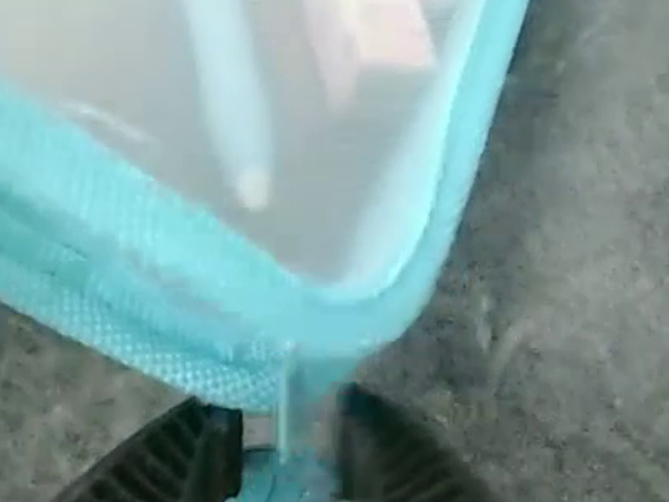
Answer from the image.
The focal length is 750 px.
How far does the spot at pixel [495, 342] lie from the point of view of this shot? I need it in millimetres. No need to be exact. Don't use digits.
One hundred eighty millimetres
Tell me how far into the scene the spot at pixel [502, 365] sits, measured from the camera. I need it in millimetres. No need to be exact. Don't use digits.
One hundred seventy-nine millimetres
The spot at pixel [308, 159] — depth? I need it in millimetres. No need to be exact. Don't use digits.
One hundred sixty-eight millimetres
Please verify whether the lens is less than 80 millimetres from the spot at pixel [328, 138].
No
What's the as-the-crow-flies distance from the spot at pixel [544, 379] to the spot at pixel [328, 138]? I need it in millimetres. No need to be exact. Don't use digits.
Seventy-six millimetres
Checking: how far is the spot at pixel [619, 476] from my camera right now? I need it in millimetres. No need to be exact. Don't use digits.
One hundred seventy-six millimetres
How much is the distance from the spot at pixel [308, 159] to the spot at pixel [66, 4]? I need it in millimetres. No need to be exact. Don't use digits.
Sixty-one millimetres
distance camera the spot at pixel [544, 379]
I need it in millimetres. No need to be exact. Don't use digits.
One hundred seventy-nine millimetres
